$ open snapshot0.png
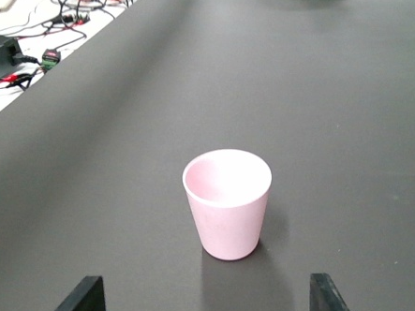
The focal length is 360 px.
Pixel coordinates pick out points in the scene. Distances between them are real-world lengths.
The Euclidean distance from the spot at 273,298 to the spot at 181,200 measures 15.4 cm.
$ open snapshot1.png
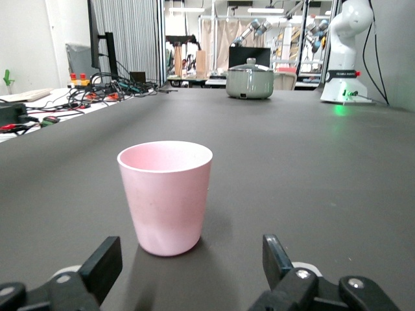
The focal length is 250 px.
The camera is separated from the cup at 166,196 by 17.7 cm.
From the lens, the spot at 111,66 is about 143.4 cm away.
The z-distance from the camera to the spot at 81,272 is 11.4 cm.
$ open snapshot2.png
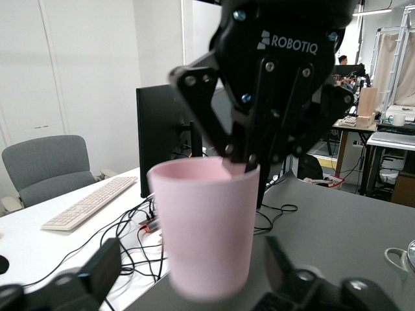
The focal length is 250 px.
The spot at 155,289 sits 60.4 cm from the camera.
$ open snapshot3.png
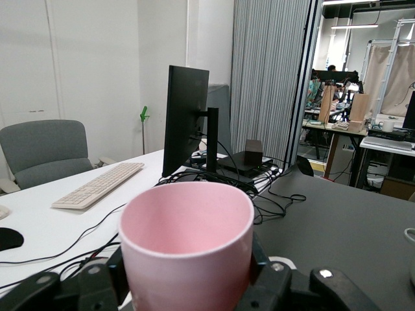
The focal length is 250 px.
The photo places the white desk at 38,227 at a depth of 72.5 cm.
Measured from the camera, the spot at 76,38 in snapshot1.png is 257.7 cm away.
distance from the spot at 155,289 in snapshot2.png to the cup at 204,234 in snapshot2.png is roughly 53.6 cm
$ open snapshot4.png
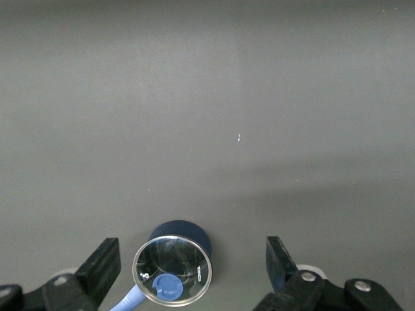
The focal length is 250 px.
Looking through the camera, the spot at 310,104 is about 53.4 cm away.
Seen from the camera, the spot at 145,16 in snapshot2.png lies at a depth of 230.5 cm.
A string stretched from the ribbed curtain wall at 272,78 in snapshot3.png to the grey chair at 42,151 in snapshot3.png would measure 196.1 cm.
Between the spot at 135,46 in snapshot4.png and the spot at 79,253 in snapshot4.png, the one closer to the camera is the spot at 135,46 in snapshot4.png.
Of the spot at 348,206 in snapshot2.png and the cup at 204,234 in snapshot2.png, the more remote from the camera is the spot at 348,206 in snapshot2.png.
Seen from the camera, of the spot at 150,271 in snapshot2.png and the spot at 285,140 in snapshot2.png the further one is the spot at 150,271 in snapshot2.png.
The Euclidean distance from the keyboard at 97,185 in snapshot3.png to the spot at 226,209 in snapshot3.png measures 94.6 cm.
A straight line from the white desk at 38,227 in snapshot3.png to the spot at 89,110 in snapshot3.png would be 171.6 cm long.
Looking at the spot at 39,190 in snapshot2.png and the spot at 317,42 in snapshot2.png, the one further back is the spot at 39,190 in snapshot2.png.
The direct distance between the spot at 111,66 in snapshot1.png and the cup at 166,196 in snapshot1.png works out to 147.4 cm.
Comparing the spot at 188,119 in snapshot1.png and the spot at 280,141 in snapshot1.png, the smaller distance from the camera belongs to the spot at 280,141 in snapshot1.png.
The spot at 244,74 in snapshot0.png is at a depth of 68.1 cm.
